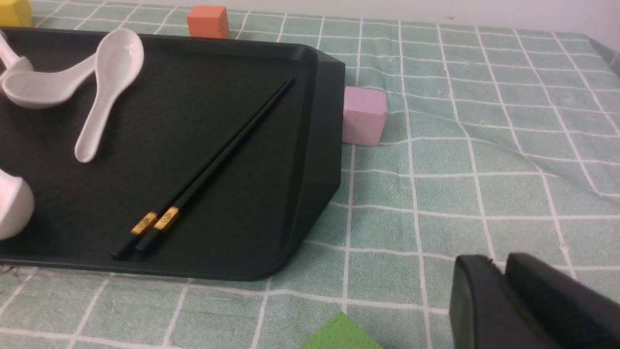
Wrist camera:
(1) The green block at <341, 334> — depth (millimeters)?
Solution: 214 mm
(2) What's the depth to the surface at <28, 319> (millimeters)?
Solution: 251 mm
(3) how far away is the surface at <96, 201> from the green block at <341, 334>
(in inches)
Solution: 8 in
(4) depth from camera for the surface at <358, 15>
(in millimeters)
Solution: 597 mm
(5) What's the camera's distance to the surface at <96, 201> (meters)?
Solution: 0.32 m
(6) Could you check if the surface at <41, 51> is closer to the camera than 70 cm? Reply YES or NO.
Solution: YES
